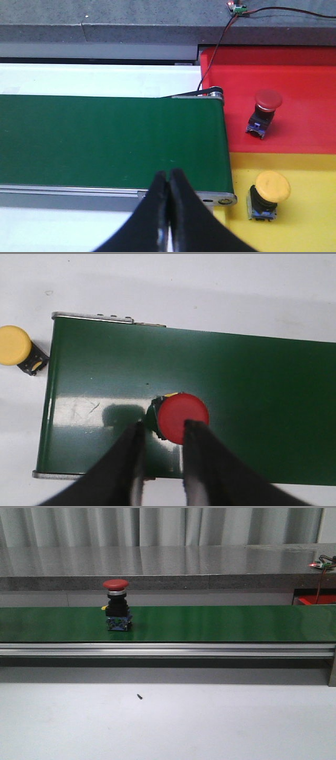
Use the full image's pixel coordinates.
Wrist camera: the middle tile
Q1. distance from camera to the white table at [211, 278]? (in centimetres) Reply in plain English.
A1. Along the camera's viewing axis, the white table at [211, 278] is 39 cm out.

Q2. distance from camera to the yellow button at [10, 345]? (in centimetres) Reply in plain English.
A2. Along the camera's viewing axis, the yellow button at [10, 345] is 27 cm out.

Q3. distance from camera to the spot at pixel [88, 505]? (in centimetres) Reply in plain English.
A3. Along the camera's viewing axis, the spot at pixel [88, 505] is 6 cm out.

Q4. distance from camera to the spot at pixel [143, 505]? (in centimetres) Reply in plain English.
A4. Along the camera's viewing axis, the spot at pixel [143, 505] is 35 cm out.

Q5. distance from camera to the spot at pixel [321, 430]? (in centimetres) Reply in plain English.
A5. Along the camera's viewing axis, the spot at pixel [321, 430] is 31 cm out.

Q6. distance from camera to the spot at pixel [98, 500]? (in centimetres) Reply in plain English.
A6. Along the camera's viewing axis, the spot at pixel [98, 500] is 7 cm out.

